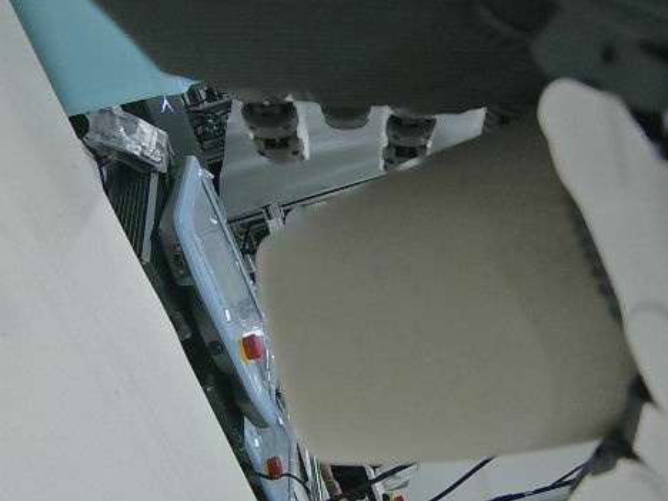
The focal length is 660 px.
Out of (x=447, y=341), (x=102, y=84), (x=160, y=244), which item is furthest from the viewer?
(x=160, y=244)

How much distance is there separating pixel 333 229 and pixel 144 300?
1.472 feet

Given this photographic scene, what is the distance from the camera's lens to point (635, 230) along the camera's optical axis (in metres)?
0.080

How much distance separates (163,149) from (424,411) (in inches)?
28.80

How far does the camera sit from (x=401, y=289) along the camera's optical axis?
0.112 metres

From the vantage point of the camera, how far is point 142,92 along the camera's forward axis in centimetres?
49.7

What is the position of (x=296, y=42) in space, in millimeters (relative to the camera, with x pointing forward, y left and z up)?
(87, 5, 27)

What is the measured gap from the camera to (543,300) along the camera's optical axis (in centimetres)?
10.5

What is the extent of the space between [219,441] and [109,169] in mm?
343

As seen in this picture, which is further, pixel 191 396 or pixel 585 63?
pixel 191 396

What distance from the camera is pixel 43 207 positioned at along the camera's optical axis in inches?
16.34

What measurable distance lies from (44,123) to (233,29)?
0.414 m

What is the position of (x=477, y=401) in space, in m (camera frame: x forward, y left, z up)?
(0.109, -0.024, -0.025)

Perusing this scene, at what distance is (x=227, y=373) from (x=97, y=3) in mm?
684

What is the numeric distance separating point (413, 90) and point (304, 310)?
0.044m

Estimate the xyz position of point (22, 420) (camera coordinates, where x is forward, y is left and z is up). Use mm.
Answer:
(327, 155, -84)

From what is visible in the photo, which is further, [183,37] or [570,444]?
[570,444]

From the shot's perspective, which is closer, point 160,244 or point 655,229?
point 655,229

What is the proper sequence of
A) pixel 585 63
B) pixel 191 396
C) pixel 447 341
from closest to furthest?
pixel 585 63 → pixel 447 341 → pixel 191 396

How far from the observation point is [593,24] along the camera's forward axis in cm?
6.9

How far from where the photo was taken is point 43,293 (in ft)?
1.260

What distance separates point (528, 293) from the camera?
0.106 meters

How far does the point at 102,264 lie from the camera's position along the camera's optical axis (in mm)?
475
